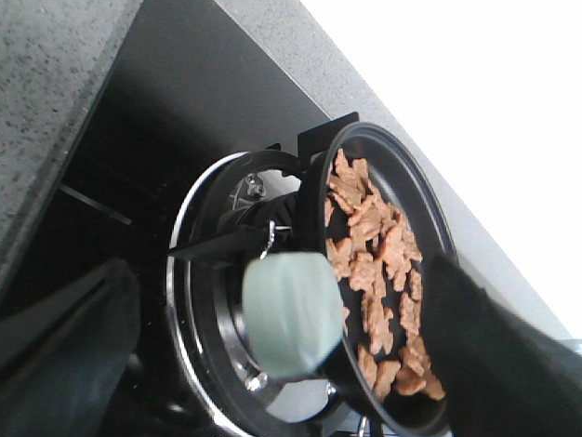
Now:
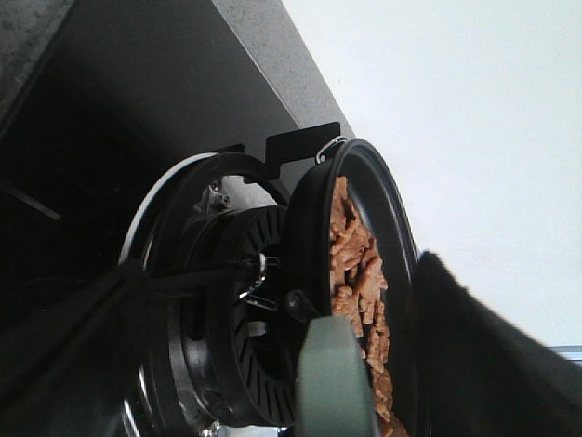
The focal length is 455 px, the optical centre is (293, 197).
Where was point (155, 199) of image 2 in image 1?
[197, 192]
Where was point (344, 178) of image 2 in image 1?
[363, 160]
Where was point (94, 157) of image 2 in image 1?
[146, 162]
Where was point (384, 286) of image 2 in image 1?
[418, 258]
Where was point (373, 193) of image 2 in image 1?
[395, 172]
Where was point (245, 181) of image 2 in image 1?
[283, 174]
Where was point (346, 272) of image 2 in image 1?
[367, 242]
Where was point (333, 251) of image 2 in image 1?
[350, 223]
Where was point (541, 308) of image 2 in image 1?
out of view
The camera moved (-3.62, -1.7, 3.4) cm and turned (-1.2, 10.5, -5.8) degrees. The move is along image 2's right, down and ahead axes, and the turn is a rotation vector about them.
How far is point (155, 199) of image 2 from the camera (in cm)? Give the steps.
Match in image 1: (197, 192)
Lens distortion: small
Without the rotation = (197, 192) rotated by (1.2, -10.5, 5.8) degrees = (107, 167)
Shift in x = 107 - 155 = -48 px
Pixels from centre = 107 - 293 = -186 px
Depth = (focal length * move right - pixels from centre * move ahead) / shift = (455 * (-3.62) - (-186) * 3.4) / (-48) = (-1647.1 - (-632.4)) / (-48) = -1014.7 / (-48) = 21.1 cm
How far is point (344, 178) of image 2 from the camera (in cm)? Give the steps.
Match in image 1: (363, 160)
Lens distortion: small
Without the rotation = (363, 160) rotated by (1.2, -10.5, 5.8) degrees = (283, 154)
Shift in x = 283 - 344 = -61 px
Pixels from centre = 283 - 293 = -10 px
Depth = (focal length * move right - pixels from centre * move ahead) / shift = (455 * (-3.62) - (-10) * 3.4) / (-61) = (-1647.1 - (-34)) / (-61) = -1613.1 / (-61) = 26.4 cm
